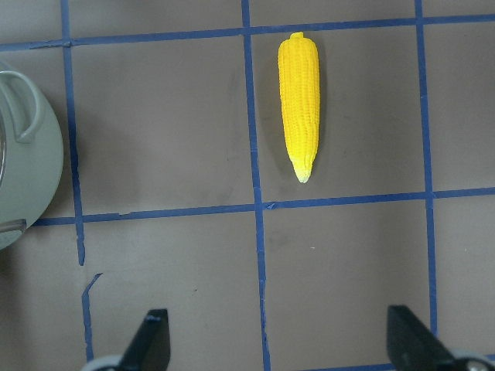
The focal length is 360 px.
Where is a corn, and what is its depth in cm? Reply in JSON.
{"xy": [298, 53], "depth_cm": 44.1}
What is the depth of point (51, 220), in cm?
48.4
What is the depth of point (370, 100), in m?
0.488
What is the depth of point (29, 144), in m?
0.376
